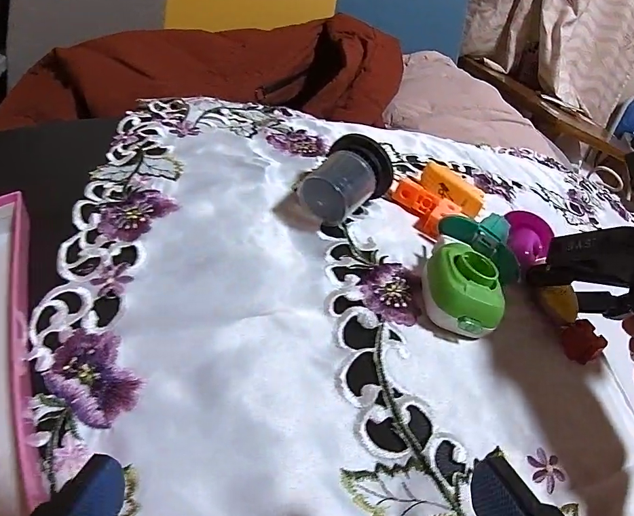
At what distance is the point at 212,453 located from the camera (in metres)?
0.168

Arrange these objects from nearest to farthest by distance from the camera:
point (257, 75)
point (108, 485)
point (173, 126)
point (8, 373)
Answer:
point (108, 485) < point (8, 373) < point (173, 126) < point (257, 75)

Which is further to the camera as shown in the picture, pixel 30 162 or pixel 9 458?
pixel 30 162

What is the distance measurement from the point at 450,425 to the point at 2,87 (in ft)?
3.655

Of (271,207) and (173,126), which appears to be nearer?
(271,207)

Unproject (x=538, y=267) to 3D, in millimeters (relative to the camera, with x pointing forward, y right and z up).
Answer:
(310, 182, -1)

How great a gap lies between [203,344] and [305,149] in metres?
0.259

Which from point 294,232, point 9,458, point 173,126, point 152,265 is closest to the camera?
point 9,458

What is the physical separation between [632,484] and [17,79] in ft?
3.940

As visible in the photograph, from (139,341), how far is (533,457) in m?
0.231

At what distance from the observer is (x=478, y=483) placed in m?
0.095

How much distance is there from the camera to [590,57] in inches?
48.28

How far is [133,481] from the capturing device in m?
0.148

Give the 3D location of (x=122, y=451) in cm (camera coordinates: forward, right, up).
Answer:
(15.7, -8.8, -8.4)

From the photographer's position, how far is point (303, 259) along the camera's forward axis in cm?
28.3

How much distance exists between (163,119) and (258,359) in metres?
0.312

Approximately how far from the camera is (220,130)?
1.374 feet

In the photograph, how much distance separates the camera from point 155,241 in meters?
0.266

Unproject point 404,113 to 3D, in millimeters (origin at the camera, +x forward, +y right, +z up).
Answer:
(722, 160, 269)

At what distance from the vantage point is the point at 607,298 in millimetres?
288

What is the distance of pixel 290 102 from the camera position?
0.714 meters

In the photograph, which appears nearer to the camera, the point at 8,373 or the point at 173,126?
the point at 8,373

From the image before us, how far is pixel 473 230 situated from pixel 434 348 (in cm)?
11.6
